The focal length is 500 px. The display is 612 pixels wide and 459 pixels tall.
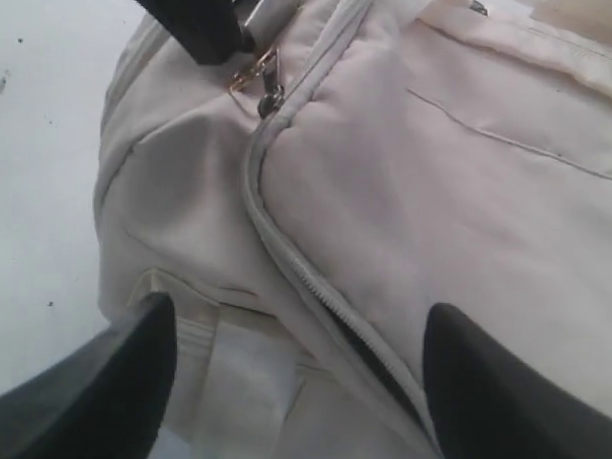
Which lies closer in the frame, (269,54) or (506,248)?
(269,54)

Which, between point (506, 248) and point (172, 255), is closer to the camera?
point (172, 255)

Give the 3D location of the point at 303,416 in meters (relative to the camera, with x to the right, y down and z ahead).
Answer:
(-0.001, 0.090, 0.248)

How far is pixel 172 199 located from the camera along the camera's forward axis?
0.691ft

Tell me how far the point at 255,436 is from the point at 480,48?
0.947 ft

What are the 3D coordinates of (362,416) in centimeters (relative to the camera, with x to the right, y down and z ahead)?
(2.7, 9.0, 24.9)

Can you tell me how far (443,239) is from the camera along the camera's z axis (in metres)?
0.312

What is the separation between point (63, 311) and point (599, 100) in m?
0.404

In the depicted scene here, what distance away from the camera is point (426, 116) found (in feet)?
1.113

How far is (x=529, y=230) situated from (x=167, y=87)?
23.2 centimetres

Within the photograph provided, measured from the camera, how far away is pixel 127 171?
0.695ft

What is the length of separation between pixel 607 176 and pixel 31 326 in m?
0.409

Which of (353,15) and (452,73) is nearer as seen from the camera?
(353,15)

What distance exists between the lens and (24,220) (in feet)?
1.294

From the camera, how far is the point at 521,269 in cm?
30.7

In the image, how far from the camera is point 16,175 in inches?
16.07

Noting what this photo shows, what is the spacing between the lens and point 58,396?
2.91 inches
